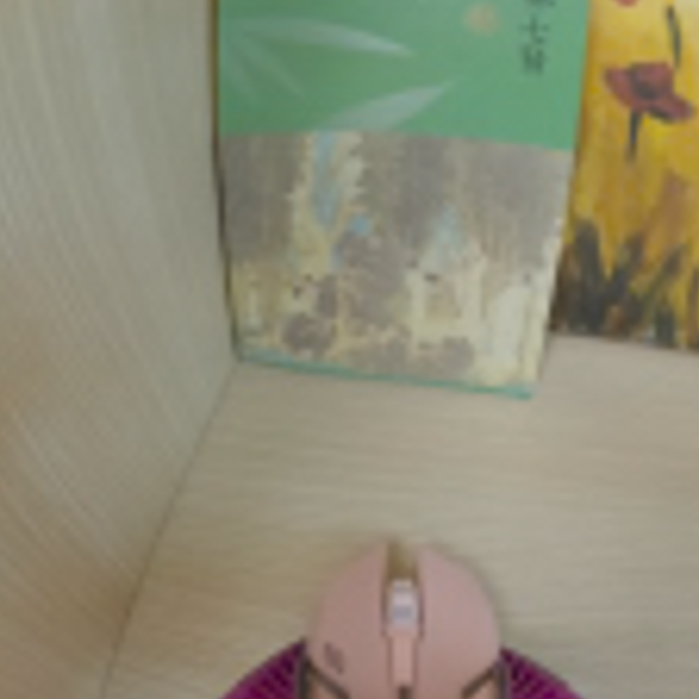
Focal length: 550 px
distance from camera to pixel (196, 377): 266 mm
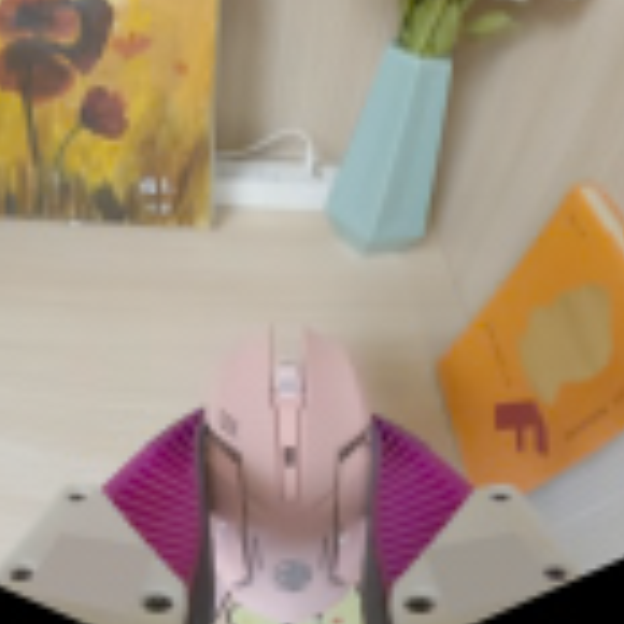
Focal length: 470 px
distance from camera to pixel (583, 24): 226 mm
